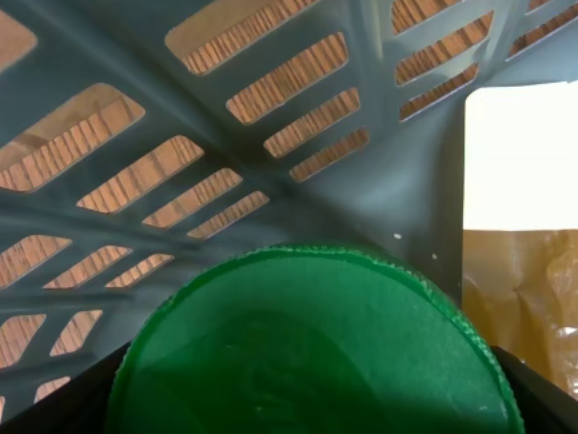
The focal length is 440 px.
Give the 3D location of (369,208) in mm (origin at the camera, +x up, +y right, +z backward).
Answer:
(3, 28, -150)

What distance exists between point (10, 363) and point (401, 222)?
125mm

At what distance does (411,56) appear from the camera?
0.101m

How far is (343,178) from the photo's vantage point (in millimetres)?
144

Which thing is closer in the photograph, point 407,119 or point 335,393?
point 335,393

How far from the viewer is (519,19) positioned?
0.349 feet

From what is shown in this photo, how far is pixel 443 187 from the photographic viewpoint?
14.4 cm

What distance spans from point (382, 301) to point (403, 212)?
0.279ft

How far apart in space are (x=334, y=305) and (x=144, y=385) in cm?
3.3

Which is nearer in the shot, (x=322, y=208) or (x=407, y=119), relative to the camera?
(x=407, y=119)

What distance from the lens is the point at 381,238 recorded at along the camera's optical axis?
14.9 centimetres

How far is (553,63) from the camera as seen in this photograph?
0.131 meters

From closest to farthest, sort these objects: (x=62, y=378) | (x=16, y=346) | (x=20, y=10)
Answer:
(x=20, y=10)
(x=16, y=346)
(x=62, y=378)

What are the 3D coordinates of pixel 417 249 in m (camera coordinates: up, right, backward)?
(-0.011, 0.044, -0.146)

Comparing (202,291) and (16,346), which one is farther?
(16,346)

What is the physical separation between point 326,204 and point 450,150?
1.79 inches

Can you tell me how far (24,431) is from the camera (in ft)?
0.197

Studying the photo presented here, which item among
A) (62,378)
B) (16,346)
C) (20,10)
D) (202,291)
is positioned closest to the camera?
(20,10)

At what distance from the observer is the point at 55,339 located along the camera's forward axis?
0.449 ft

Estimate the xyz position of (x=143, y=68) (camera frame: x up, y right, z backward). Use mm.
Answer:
(22, -22, -67)

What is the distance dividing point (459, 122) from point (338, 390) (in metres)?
0.101

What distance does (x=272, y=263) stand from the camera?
0.232 ft

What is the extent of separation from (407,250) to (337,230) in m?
0.025
